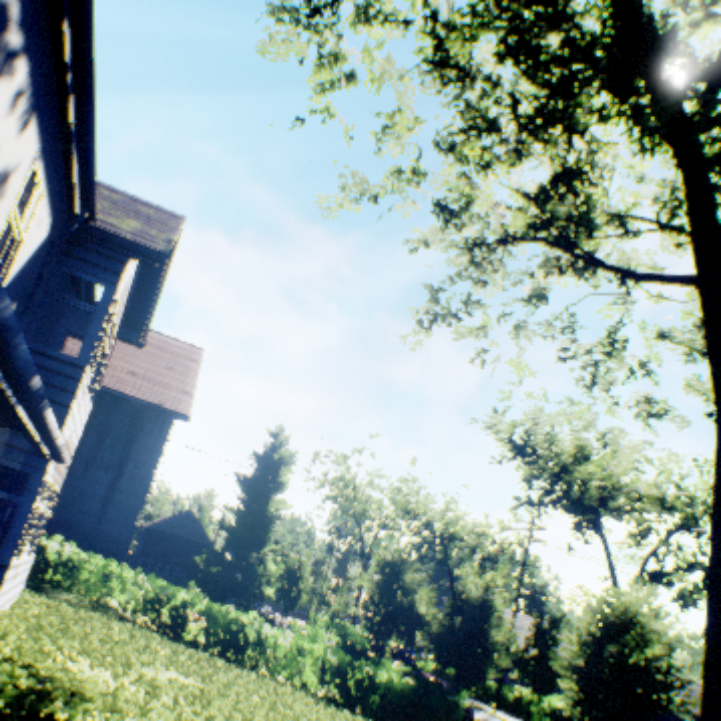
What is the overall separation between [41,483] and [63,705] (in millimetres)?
4186

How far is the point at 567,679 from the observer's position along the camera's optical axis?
1907 centimetres

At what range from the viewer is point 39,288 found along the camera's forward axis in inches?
383

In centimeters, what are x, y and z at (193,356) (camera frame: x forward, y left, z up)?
(2873, 772, 8)

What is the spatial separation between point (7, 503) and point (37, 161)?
5558 millimetres

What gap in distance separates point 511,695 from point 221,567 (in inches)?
819

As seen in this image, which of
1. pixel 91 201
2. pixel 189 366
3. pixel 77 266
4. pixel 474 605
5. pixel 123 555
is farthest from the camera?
pixel 189 366

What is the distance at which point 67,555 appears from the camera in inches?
685

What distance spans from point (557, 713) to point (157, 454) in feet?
95.4

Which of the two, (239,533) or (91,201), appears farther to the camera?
(239,533)

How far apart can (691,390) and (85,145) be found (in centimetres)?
1464

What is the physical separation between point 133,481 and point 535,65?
17.9 m

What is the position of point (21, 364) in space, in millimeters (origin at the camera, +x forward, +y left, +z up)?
(4061, 2283, -33)

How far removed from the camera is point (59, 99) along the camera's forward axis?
26.0 ft

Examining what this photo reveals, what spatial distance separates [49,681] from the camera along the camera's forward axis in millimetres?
7205

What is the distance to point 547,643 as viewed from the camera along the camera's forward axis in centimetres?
3685

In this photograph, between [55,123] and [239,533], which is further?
[239,533]

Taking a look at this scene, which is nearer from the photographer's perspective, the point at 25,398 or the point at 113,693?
the point at 25,398

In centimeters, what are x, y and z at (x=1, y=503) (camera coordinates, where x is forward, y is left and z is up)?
(975, 595, -236)

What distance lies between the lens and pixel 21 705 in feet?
19.2

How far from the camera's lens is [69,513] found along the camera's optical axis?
69.8 ft

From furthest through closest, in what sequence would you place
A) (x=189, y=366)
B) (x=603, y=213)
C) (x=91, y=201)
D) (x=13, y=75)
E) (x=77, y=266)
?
1. (x=189, y=366)
2. (x=603, y=213)
3. (x=77, y=266)
4. (x=91, y=201)
5. (x=13, y=75)

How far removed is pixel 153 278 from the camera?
1478cm
